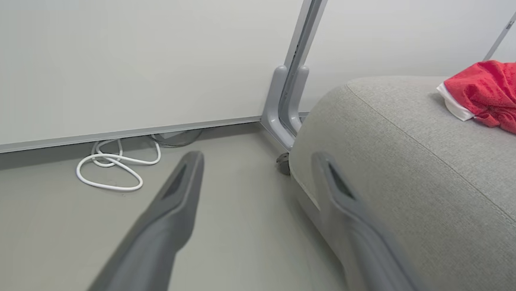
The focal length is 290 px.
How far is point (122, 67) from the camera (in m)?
0.571
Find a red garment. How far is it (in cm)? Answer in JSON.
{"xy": [506, 97], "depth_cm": 41.6}
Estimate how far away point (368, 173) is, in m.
0.451
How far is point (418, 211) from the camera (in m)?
0.386
